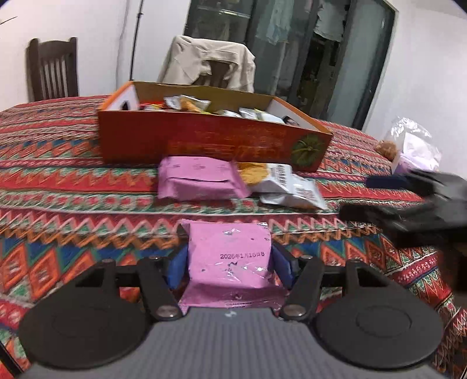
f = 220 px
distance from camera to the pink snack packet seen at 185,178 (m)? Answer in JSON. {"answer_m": 0.210}
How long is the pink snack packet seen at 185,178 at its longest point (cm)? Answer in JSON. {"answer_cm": 8.5}
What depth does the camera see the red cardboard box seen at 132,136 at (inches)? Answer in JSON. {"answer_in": 9.0}
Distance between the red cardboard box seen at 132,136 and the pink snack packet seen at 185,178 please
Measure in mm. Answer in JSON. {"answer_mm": 89}
